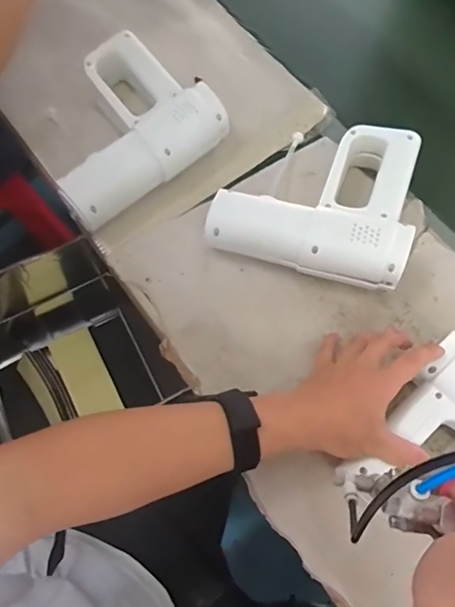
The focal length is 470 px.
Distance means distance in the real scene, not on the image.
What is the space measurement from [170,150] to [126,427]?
1.062 ft

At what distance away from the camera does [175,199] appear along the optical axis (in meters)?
0.570

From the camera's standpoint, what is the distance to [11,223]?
1.413 meters

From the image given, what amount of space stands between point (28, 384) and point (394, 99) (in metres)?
1.016

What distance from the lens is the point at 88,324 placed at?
4.275 ft

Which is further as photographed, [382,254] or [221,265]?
[221,265]

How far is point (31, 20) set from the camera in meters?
0.585

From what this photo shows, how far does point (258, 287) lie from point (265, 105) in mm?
258

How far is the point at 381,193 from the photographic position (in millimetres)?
520

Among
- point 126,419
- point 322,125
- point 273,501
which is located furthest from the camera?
point 322,125

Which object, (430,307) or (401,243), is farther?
(430,307)

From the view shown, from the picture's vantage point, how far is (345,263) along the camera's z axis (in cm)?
48.4

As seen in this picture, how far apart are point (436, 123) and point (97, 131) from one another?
0.534m

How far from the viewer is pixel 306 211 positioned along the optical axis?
487mm

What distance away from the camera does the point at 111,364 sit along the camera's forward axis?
1.171m

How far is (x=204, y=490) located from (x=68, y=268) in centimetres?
57.9

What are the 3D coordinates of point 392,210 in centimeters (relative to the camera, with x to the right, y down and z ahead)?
(17.7, -10.0, 50.9)

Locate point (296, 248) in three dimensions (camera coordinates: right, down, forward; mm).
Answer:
(71, -57, 491)

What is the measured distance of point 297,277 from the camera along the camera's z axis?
21.30 inches

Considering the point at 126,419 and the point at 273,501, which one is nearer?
the point at 126,419

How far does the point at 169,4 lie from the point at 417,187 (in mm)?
482

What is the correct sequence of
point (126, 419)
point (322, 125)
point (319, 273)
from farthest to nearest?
point (322, 125) > point (319, 273) > point (126, 419)

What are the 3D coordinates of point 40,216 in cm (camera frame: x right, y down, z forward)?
(-41.7, -19.5, 105.7)
